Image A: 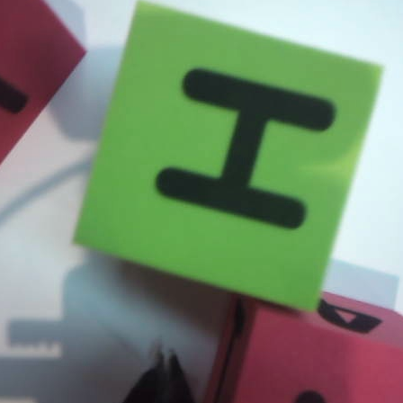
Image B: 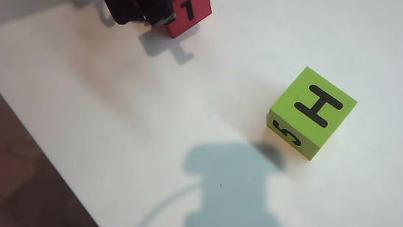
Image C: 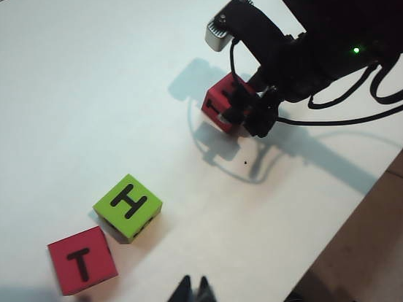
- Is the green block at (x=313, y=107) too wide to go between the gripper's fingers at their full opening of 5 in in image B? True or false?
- false
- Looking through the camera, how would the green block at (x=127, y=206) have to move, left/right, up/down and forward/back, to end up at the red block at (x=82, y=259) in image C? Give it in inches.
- 1.4 in to the left, 1.9 in down, 1.1 in back
